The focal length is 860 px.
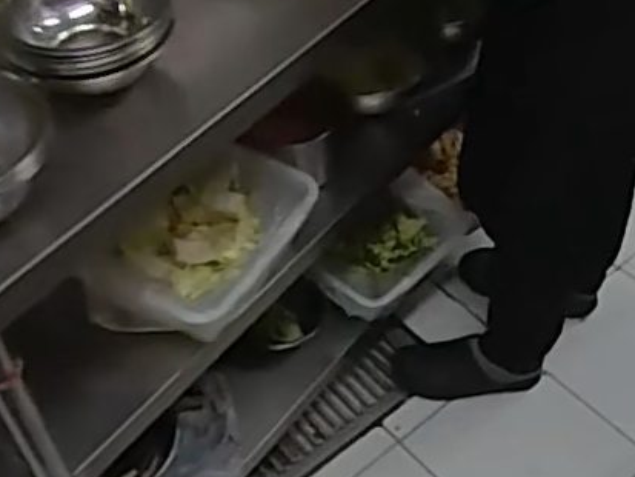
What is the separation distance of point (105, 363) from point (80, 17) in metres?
0.405

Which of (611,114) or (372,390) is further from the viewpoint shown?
(372,390)

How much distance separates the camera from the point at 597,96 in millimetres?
1446

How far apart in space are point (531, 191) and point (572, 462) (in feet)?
1.623

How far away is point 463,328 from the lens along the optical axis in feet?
5.657

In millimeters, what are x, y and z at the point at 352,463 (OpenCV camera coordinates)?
(63, 402, 1533)

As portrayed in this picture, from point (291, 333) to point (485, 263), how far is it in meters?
0.491

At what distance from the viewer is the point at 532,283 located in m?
1.753

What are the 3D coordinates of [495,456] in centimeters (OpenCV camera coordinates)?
(31.5, 38.5, 153.2)

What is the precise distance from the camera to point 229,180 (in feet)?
3.727

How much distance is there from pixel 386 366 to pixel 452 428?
6.99 inches

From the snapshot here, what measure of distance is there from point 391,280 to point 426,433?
0.945 feet

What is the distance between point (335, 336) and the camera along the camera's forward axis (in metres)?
1.528

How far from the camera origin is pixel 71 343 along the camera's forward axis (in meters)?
1.011

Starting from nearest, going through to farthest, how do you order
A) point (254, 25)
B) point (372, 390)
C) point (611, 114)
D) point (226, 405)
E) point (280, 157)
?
1. point (254, 25)
2. point (280, 157)
3. point (226, 405)
4. point (611, 114)
5. point (372, 390)

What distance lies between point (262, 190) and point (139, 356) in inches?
10.85

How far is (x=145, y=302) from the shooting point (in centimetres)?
100.7

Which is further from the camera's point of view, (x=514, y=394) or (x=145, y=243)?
(x=514, y=394)

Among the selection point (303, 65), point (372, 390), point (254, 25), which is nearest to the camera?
point (303, 65)

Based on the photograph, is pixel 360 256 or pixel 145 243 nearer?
pixel 145 243

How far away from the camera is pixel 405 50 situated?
148.9 cm

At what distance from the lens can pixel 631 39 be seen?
1.338 metres

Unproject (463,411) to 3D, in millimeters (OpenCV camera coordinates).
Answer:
(267, 318, 1586)
